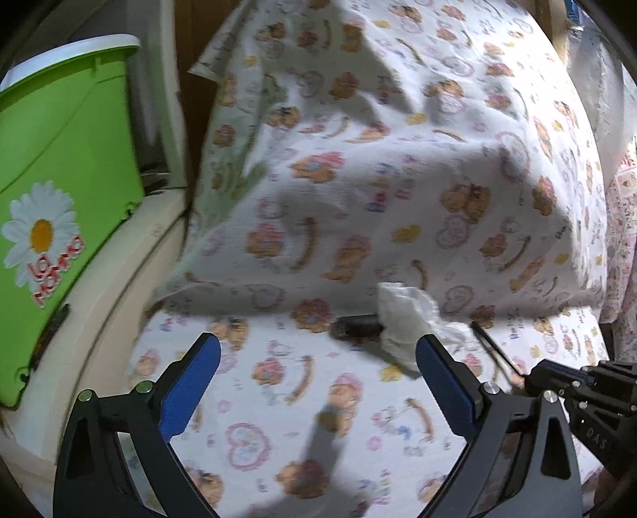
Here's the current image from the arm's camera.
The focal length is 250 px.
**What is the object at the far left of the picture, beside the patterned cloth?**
It is a green plastic bin with a white rim and a daisy on its side.

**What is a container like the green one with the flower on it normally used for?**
Holding things or rubbish

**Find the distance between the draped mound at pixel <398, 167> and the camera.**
12.3 cm

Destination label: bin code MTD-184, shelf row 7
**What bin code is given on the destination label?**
MTD-184

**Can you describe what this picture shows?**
Two black gripper fingers with blue pads reach toward a crumpled white tissue and a thin dark item on a cloth printed with small cartoon figures, with a green daisy-decorated bin at the left.

